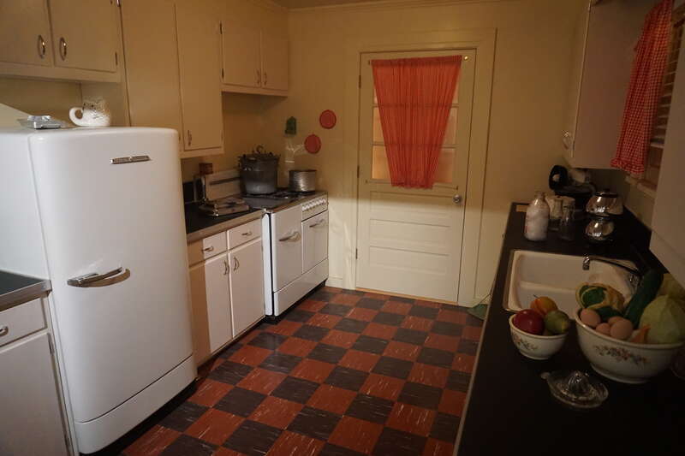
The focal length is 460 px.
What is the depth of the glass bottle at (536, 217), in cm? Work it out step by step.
Opposite edges: (540, 192), (534, 241)
True size ≈ 26.7 cm
Size in pixels = √((540 - 534)² + (241 - 192)²) = 49 px
Distance = focal length · true size / size in pixels = 460 · 26.7 / 49 = 250.7 cm
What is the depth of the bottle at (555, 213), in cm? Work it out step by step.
Opposite edges: (553, 195), (556, 230)
True size ≈ 20.7 cm
Size in pixels = √((556 - 553)² + (230 - 195)²) = 35 px
Distance = focal length · true size / size in pixels = 460 · 20.7 / 35 = 272.1 cm
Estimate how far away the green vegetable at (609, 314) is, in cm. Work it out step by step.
Opposite edges: (600, 317), (619, 310)
True size ≈ 5.4 cm
Size in pixels = √((619 - 600)² + (317 - 310)²) = 20 px
Distance = focal length · true size / size in pixels = 460 · 5.4 / 20 = 124.2 cm
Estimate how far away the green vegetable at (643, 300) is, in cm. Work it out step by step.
Opposite edges: (659, 269), (630, 321)
True size ≈ 16.5 cm
Size in pixels = √((659 - 630)² + (321 - 269)²) = 60 px
Distance = focal length · true size / size in pixels = 460 · 16.5 / 60 = 126.5 cm
